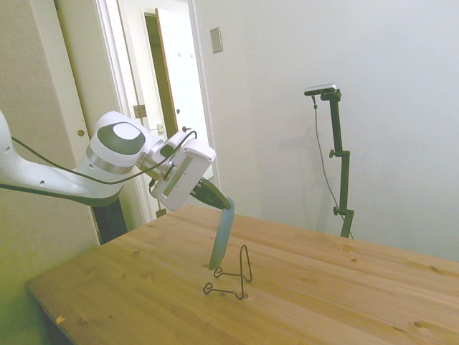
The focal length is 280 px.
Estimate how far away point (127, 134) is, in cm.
55.0
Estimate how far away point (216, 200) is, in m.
0.664
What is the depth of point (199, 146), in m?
0.608
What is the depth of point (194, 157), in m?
0.613
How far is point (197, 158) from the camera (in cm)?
61.2
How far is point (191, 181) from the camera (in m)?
0.646
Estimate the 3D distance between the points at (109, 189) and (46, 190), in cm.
10.6
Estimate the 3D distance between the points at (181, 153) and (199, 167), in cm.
4.9
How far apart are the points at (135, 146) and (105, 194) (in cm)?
12.0
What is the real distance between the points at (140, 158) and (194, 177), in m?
0.126
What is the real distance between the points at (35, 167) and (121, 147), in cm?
15.5
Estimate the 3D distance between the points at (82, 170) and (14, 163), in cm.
11.4
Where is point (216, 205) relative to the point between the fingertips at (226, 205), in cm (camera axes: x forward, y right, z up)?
-0.9, -2.2, 0.3
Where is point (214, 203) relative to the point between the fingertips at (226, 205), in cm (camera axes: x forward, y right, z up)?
-0.9, -2.9, 0.6
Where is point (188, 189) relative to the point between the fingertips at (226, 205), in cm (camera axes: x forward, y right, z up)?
-2.0, -8.8, 4.1
